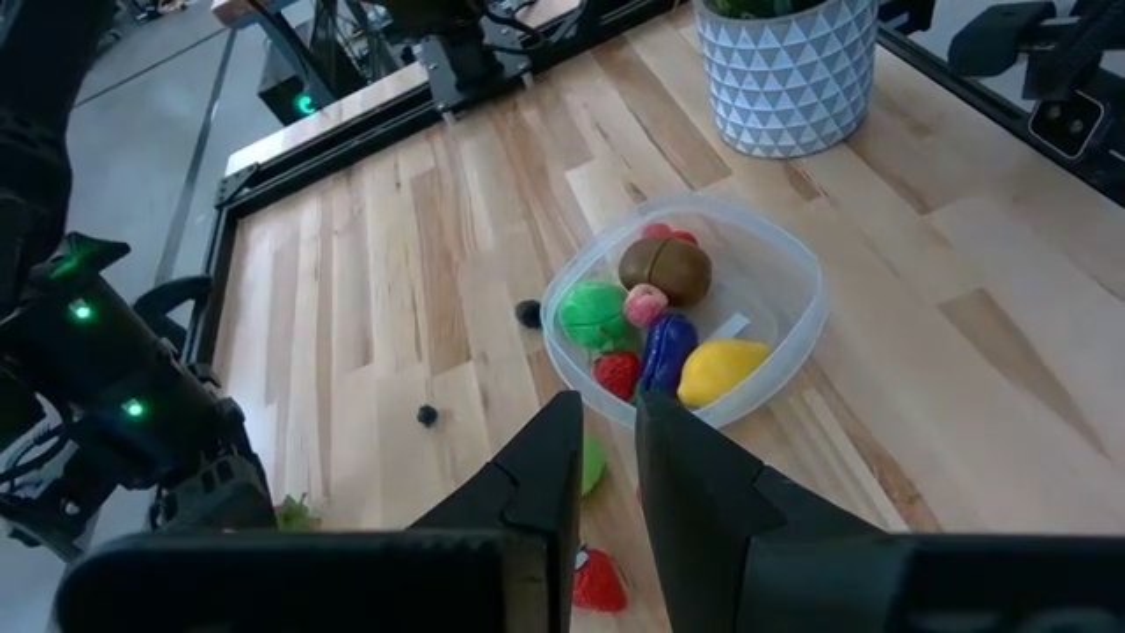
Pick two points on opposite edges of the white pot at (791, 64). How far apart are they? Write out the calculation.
Physical size ≈ 12.2 cm
Edge pixels: (709, 79), (870, 79)
Size in the image = 870 - 709 = 161 px
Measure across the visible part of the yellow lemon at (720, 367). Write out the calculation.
Physical size ≈ 3.2 cm
Edge pixels: (701, 344), (734, 385)
Size in the image = √((734 - 701)² + (385 - 344)²) = 53 px
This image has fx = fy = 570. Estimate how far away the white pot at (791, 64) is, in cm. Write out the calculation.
Depth = focal length × physical size / size in the image = 570 × 12.2 / 161 = 43.2 cm
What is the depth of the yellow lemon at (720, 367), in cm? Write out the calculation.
Depth = focal length × physical size / size in the image = 570 × 3.2 / 53 = 34.4 cm
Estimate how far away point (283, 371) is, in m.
0.531
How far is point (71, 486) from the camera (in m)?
0.294
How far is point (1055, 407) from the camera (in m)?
0.308
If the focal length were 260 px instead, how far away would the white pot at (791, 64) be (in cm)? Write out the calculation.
Depth = focal length × physical size / size in the image = 260 × 12.2 / 161 = 19.7 cm
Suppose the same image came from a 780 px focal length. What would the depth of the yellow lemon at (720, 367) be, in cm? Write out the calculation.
Depth = focal length × physical size / size in the image = 780 × 3.2 / 53 = 47.1 cm
